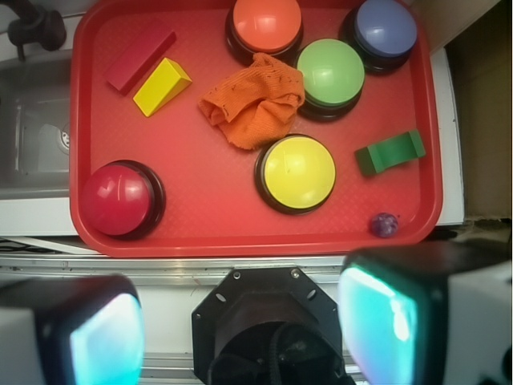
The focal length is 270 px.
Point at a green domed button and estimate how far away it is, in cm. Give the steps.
Pixel: (330, 74)
Edge pixels: (316, 41), (346, 101)
Size in the image = √((346 - 316)² + (101 - 41)²) = 67 px
Physical size ≈ 7.0 cm
Distance from the camera = focal length × physical size / size in the image = 270 × 7.0 / 67 = 28.2 cm
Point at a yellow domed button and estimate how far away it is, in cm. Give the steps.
Pixel: (297, 171)
Edge pixels: (260, 193), (332, 157)
Size in the image = √((332 - 260)² + (193 - 157)²) = 80 px
Physical size ≈ 8.1 cm
Distance from the camera = focal length × physical size / size in the image = 270 × 8.1 / 80 = 27.3 cm
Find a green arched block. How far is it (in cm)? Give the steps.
Pixel: (391, 153)
Edge pixels: (358, 165), (422, 141)
Size in the image = √((422 - 358)² + (165 - 141)²) = 68 px
Physical size ≈ 6.9 cm
Distance from the camera = focal length × physical size / size in the image = 270 × 6.9 / 68 = 27.4 cm
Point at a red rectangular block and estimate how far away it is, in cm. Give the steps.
Pixel: (141, 58)
Edge pixels: (112, 86), (167, 27)
Size in the image = √((167 - 112)² + (86 - 27)²) = 81 px
Physical size ≈ 8.9 cm
Distance from the camera = focal length × physical size / size in the image = 270 × 8.9 / 81 = 29.7 cm
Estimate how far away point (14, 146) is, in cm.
29.0
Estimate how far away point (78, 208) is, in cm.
27.6
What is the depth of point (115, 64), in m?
0.28
